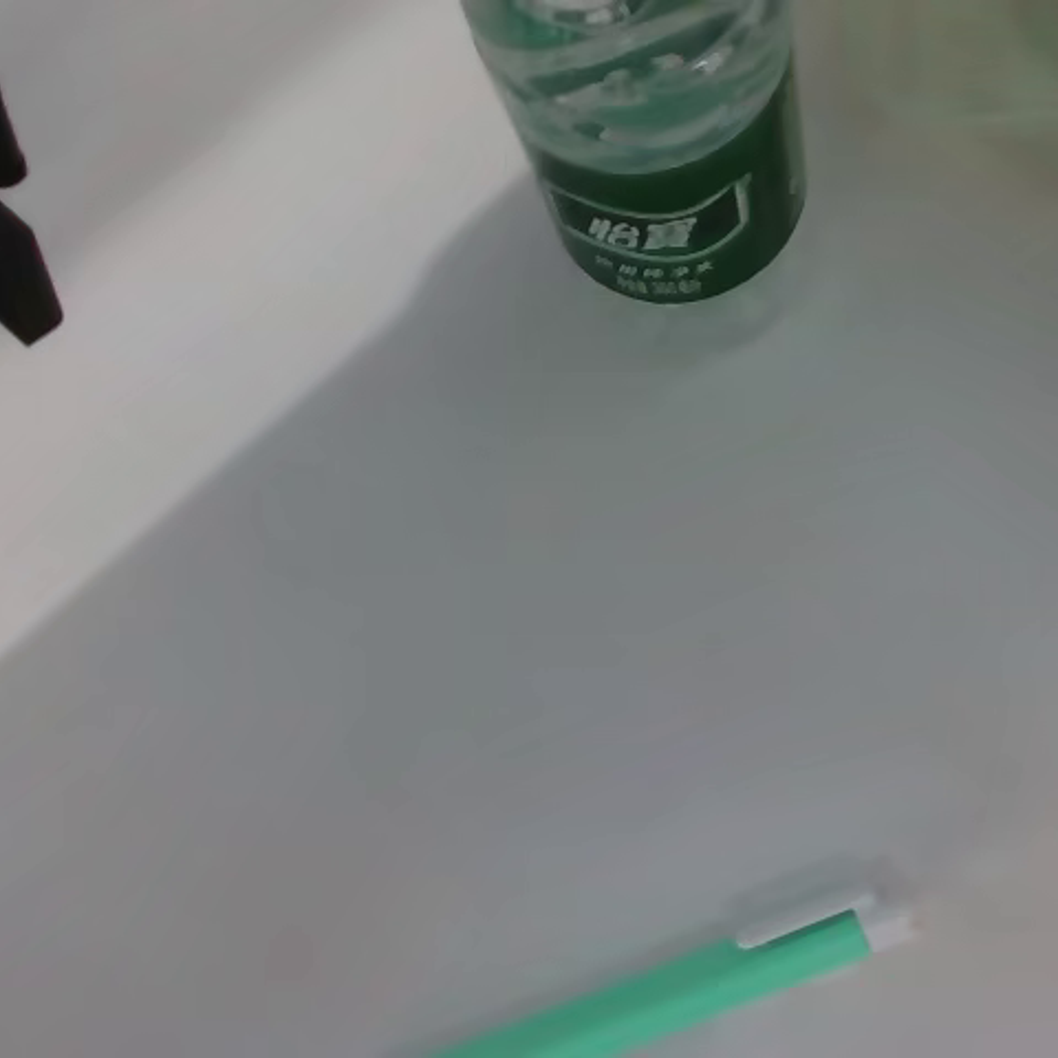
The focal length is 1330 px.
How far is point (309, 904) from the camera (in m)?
0.30
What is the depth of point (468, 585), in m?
0.32
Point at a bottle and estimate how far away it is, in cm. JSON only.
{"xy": [655, 111], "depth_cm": 24.0}
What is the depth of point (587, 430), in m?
0.33
